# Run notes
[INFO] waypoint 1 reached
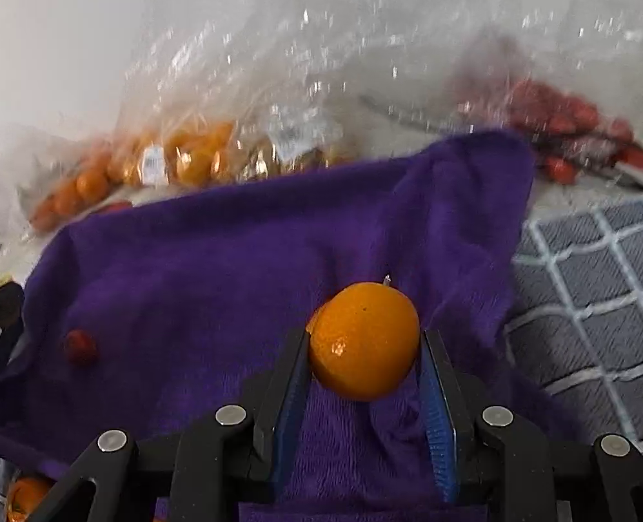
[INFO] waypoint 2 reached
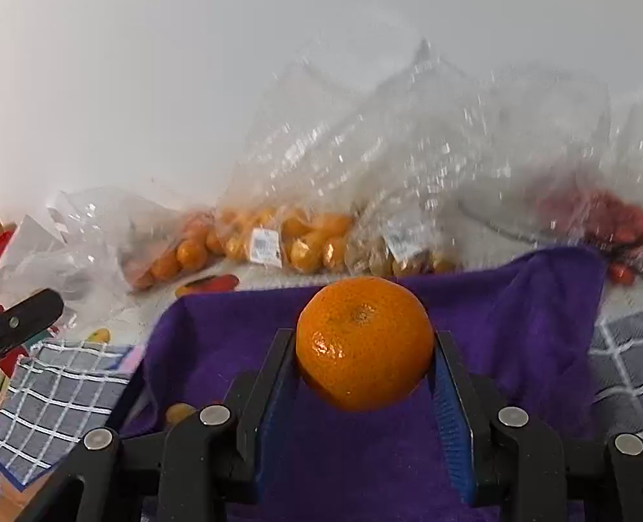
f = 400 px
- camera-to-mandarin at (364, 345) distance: 10.3 cm
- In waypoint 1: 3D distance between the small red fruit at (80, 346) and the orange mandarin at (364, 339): 20.8 cm
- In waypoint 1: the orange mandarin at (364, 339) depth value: 10.4 cm
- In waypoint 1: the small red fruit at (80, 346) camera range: 22.0 cm
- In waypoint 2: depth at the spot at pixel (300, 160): 41.2 cm
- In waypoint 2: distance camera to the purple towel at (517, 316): 25.5 cm
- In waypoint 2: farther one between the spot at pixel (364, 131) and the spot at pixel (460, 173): The spot at pixel (364, 131)
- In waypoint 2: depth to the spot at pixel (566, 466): 6.1 cm
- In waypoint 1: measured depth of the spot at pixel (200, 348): 21.7 cm
